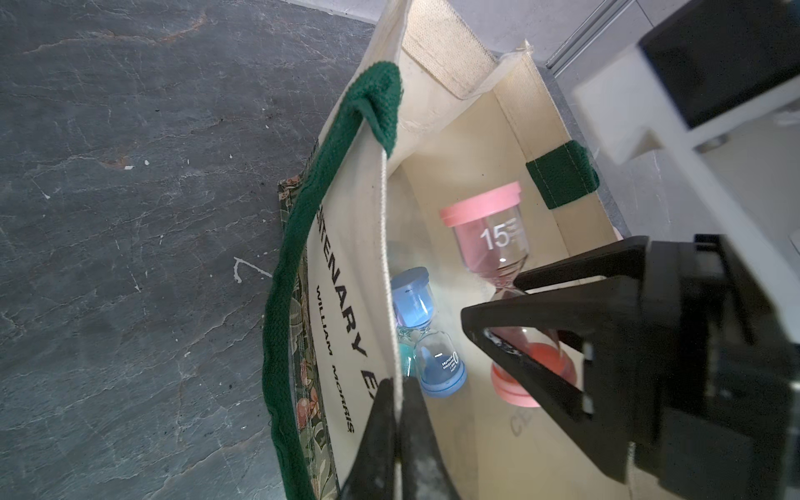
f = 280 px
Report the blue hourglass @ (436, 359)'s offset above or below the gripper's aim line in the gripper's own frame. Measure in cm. down 11.9 cm
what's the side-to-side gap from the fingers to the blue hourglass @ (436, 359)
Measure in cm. right 3.5 cm
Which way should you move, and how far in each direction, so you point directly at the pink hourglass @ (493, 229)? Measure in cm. right 4.9 cm and up 2.8 cm
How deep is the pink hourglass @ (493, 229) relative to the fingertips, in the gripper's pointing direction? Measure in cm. 7.0 cm
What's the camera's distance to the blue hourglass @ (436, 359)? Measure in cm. 25.8 cm
